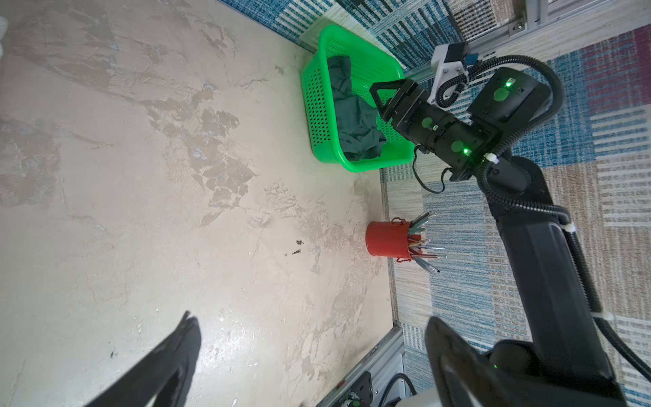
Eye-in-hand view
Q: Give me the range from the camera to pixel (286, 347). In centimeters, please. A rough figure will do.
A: It's 41 cm away.
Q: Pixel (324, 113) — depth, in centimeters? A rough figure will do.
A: Maybe 44 cm.
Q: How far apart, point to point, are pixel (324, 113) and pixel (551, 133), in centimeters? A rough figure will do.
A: My estimate is 49 cm.
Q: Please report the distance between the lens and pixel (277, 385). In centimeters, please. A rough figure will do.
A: It's 40 cm away.
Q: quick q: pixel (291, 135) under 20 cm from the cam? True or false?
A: False
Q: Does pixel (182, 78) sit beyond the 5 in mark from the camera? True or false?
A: True
